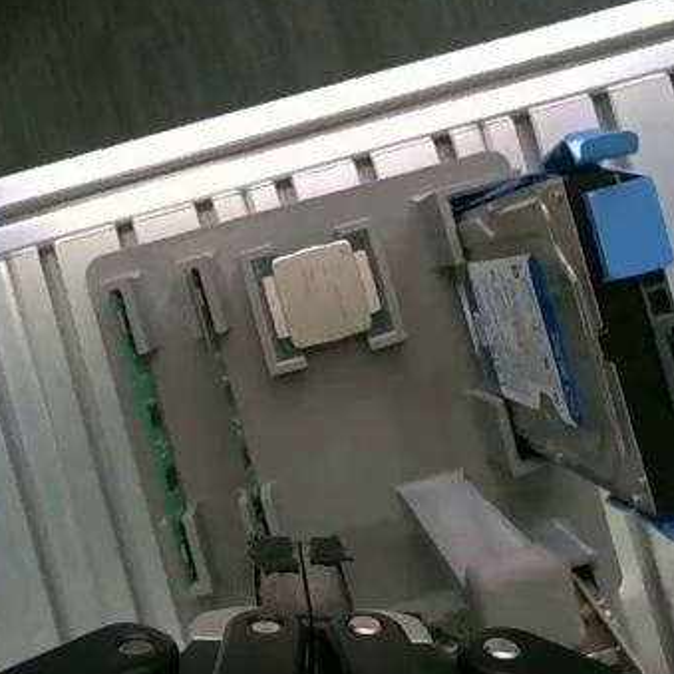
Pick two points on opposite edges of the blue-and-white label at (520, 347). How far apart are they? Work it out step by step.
True size ~ 5.9 cm
Edges: (499, 259), (535, 408)
Size in pixels = sqrt((535 - 499)**2 + (408 - 259)**2) = 153 px
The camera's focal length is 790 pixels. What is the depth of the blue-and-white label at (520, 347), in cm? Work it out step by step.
Depth = focal length * true size / size in pixels = 790 * 5.9 / 153 = 30.5 cm
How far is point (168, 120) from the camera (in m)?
1.224
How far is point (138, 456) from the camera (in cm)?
37.1
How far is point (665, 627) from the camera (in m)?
0.374
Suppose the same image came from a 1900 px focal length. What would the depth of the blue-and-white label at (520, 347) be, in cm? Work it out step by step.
Depth = focal length * true size / size in pixels = 1900 * 5.9 / 153 = 73.3 cm
